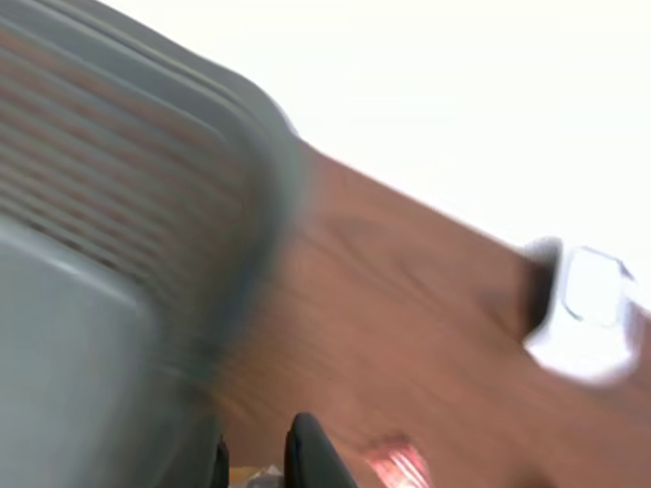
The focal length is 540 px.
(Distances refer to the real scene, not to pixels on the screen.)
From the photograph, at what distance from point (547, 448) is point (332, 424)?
0.779 ft

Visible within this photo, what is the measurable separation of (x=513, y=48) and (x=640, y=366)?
42.1 centimetres

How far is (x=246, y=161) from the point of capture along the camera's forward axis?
30.4 cm

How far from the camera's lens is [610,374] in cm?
67.8

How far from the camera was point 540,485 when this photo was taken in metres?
0.568

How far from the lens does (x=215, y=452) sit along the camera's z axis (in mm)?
76

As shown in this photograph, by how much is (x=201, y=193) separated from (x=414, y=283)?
353 mm

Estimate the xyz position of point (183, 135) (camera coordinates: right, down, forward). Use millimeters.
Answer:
(-87, -66, 322)

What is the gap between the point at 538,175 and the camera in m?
0.630

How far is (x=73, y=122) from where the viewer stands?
34.1cm

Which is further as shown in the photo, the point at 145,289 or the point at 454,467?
the point at 454,467

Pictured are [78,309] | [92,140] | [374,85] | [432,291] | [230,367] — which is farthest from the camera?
[432,291]

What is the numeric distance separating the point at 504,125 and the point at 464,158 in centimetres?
6.1

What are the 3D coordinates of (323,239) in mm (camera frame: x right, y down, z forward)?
(-5, -5, 622)

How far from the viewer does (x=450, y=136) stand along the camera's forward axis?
24.44 inches

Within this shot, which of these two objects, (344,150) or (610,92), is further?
(344,150)

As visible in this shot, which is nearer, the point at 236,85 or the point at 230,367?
the point at 236,85

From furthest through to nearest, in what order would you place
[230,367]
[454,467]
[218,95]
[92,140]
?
[454,467]
[230,367]
[92,140]
[218,95]

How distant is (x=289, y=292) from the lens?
57.2 centimetres

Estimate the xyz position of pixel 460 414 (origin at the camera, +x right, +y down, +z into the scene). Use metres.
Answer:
(0.136, 0.175, 0.575)

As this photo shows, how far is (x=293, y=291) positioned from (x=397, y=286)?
5.00 inches

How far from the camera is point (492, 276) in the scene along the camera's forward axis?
2.260ft

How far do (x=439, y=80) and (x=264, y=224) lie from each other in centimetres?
36.9
